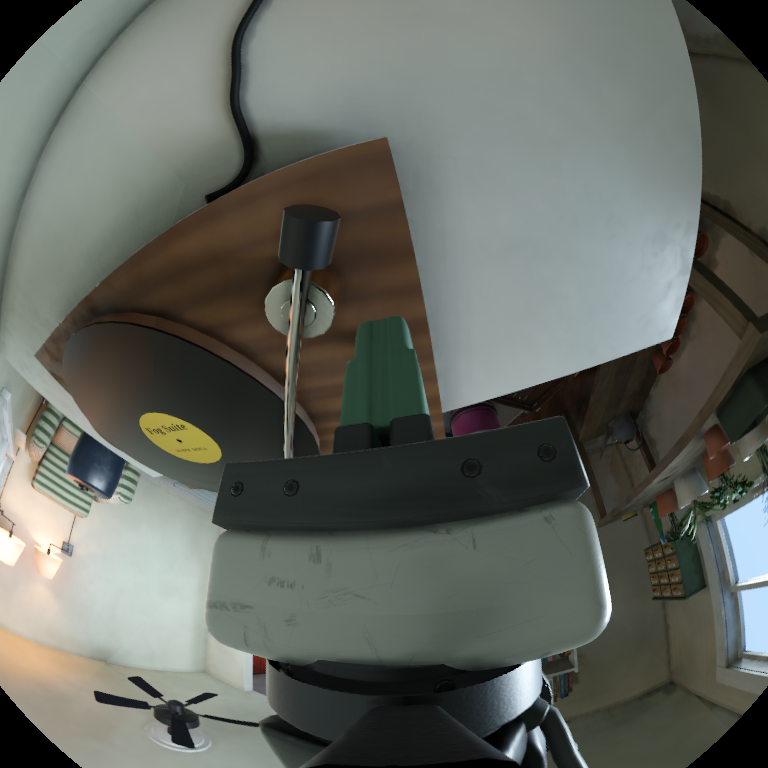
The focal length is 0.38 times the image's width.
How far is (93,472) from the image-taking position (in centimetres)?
49.3

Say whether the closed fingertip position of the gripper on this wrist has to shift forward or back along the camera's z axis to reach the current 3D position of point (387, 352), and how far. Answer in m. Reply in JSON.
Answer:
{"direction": "back", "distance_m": 0.029}

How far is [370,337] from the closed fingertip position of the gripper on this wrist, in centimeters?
2.3

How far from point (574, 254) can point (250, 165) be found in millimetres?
248

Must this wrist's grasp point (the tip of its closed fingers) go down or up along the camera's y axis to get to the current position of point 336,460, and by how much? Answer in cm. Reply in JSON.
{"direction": "down", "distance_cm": 3.3}

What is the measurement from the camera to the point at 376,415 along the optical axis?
8.5 cm

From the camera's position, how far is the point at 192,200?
15.1cm

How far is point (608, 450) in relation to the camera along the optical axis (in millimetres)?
1970

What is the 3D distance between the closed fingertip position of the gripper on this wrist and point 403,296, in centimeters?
4.6

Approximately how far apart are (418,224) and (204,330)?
0.532ft

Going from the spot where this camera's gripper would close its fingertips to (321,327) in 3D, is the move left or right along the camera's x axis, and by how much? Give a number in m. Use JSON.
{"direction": "left", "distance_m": 0.034}

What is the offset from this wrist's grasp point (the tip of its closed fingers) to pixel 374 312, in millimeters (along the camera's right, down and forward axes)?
(-8, -27, 37)

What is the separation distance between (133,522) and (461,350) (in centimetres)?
358.5

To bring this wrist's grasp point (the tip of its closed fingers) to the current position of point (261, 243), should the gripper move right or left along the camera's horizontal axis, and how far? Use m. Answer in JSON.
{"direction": "left", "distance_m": 0.066}

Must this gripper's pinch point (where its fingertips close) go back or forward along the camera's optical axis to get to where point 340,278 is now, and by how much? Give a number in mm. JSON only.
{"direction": "forward", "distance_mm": 19}

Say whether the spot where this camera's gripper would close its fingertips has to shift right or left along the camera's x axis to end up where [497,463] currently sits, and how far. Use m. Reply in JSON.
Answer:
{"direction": "right", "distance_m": 0.022}

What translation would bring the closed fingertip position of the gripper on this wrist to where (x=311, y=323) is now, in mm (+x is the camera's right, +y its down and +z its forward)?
(-38, -15, 9)

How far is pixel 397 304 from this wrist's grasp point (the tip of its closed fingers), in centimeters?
4.5

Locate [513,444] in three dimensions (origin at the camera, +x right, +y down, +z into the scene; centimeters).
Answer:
(2.9, 1.4, 6.1)

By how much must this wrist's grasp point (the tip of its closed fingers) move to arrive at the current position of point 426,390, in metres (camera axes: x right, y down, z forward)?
(0.029, 0.019, 0.090)
